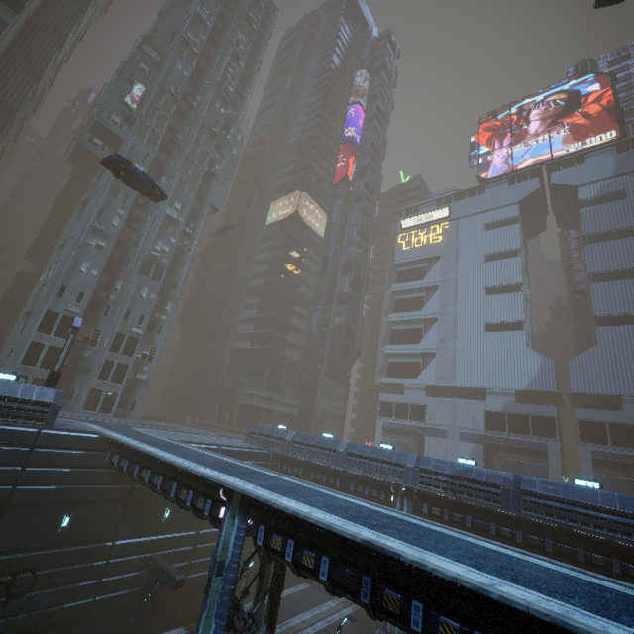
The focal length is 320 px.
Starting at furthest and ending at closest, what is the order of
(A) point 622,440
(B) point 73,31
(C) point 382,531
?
(B) point 73,31
(A) point 622,440
(C) point 382,531

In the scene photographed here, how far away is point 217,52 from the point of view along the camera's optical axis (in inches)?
1909

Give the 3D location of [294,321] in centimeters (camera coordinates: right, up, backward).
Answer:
(-397, -79, -5641)

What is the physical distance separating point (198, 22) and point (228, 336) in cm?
4639

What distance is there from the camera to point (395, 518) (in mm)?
10977

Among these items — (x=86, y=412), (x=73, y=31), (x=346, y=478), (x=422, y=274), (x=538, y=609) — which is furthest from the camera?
(x=422, y=274)

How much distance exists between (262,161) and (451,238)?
42975mm

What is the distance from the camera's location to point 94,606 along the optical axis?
18.6 meters

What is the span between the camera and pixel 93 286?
32031 millimetres

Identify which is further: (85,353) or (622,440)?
(622,440)

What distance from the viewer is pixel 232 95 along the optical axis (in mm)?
48156

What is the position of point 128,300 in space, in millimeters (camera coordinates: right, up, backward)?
(-20296, 1758, -34094)

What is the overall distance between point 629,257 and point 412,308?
28538 millimetres

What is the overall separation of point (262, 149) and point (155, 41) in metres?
29.8

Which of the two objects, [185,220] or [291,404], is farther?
[291,404]

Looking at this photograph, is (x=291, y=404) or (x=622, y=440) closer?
(x=622, y=440)

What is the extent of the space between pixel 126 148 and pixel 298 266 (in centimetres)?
3071

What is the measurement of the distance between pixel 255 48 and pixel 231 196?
27680mm

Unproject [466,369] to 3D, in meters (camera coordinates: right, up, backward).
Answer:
(22.05, -7.84, -46.88)

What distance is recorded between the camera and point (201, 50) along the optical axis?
4450 centimetres

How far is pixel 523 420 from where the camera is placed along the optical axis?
133 ft

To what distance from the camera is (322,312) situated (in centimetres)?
5822

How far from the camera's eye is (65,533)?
18.0 m
